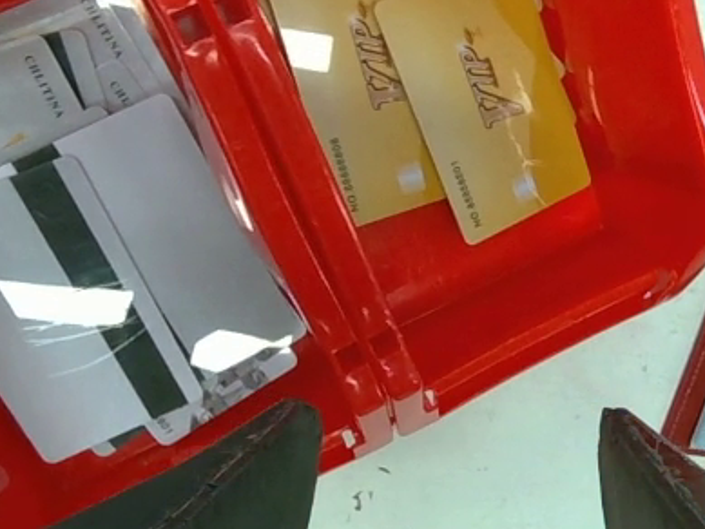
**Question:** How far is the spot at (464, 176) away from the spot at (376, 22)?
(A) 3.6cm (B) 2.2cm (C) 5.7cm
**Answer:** (C) 5.7cm

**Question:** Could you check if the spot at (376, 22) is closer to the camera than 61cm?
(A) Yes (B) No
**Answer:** (A) Yes

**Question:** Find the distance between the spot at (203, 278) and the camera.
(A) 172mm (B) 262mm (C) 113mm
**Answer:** (B) 262mm

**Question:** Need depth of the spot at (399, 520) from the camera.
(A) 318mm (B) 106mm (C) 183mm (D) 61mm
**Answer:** (A) 318mm

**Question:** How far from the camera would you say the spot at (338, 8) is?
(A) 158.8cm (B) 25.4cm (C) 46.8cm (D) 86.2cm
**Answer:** (B) 25.4cm

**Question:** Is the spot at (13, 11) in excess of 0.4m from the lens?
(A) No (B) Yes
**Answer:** (A) No

